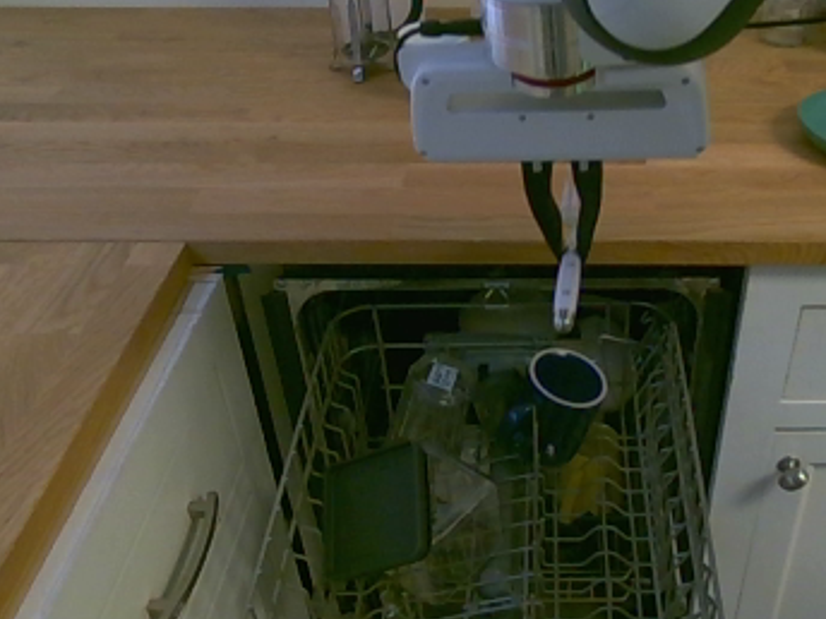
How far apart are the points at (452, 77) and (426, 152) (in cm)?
6.3
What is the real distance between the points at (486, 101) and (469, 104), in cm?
1.2
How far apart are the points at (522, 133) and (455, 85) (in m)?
0.06
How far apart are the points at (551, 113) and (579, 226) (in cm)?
10.0
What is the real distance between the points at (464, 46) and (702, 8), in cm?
22.0
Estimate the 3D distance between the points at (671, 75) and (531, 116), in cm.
9.7
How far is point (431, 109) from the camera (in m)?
0.64
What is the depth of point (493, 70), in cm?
61.0
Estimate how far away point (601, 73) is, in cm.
59.3
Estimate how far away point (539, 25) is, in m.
0.56
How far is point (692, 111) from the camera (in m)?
0.61
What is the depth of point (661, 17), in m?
0.44
